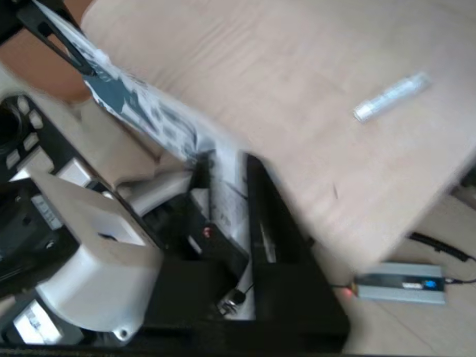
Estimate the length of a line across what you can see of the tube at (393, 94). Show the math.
Real size ≈ 8.2 cm
Edges: (354, 116), (426, 77)
Size in the image = √((426 - 354)² + (116 - 77)²) = 82 px
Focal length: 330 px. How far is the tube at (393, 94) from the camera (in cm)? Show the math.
Depth = focal length × real size / size in the image = 330 × 8.2 / 82 = 33.0 cm
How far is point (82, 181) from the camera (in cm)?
60.0
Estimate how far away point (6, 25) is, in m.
0.281
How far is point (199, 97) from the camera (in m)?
0.398
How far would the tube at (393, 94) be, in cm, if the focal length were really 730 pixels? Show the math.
Depth = focal length × real size / size in the image = 730 × 8.2 / 82 = 73.0 cm
